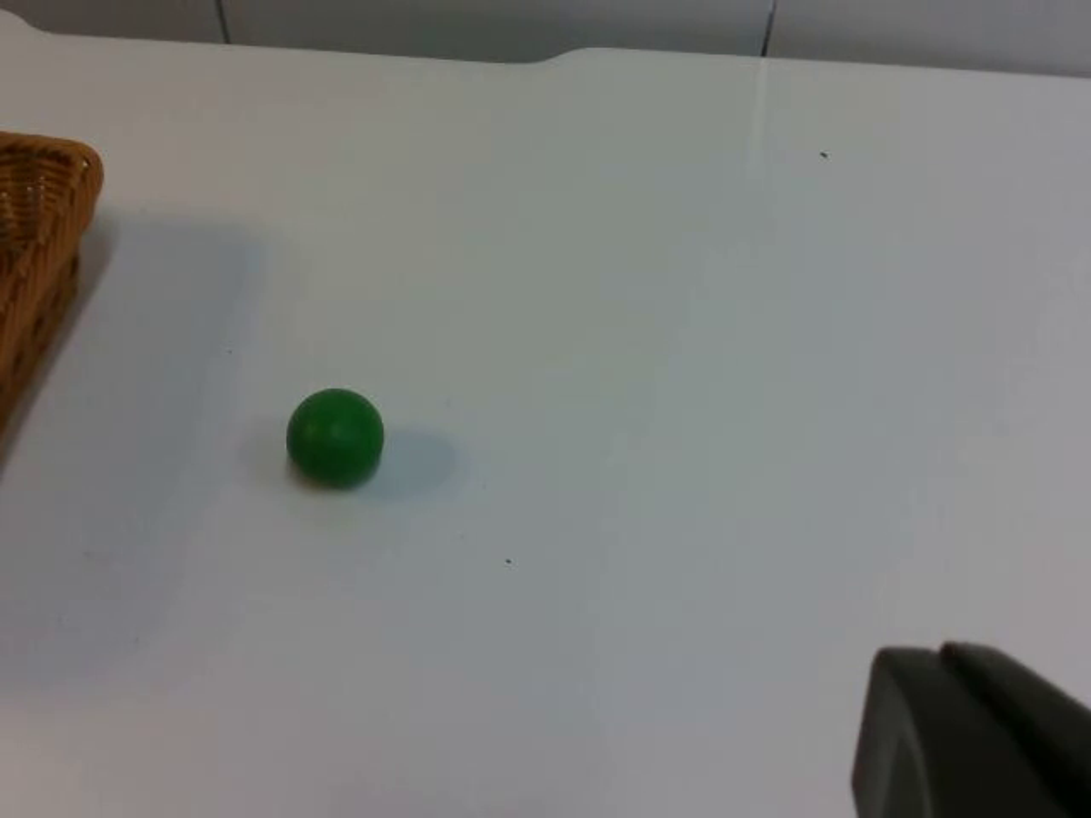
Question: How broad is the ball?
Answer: 42 mm

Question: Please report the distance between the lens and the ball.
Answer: 453 mm

